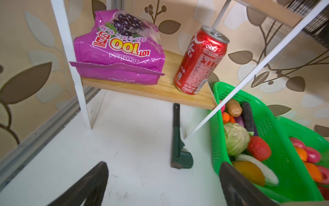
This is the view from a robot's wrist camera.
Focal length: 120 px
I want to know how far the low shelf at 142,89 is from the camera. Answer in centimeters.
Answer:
Looks like 22.8 centimeters.
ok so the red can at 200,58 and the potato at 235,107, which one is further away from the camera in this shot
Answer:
The potato, I'd say.
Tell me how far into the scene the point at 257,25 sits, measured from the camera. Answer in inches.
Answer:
Somewhere near 14.1 inches.
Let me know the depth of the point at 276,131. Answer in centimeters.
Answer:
Estimated at 41.5 centimeters.
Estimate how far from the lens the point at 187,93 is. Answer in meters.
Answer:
Around 0.248 meters.
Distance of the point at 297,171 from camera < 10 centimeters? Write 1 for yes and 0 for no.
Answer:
0
